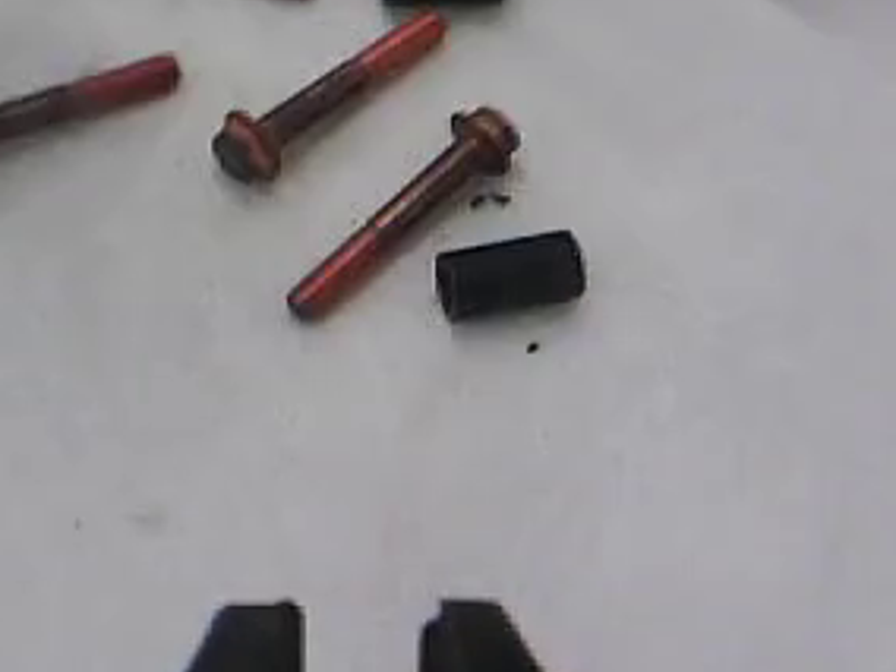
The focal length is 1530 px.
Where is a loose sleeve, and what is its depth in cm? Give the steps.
Pixel: (509, 276)
Edge pixels: (435, 290), (584, 263)
Span in pixels = sqrt((584 - 435)^2 + (290 - 263)^2) = 151 px
Physical span: about 3.8 cm
Distance from the camera = focal length * physical span / span in pixels = 1530 * 3.8 / 151 = 38.5 cm
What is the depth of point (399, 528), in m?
0.36
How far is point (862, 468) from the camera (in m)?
0.38
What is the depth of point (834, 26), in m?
0.43
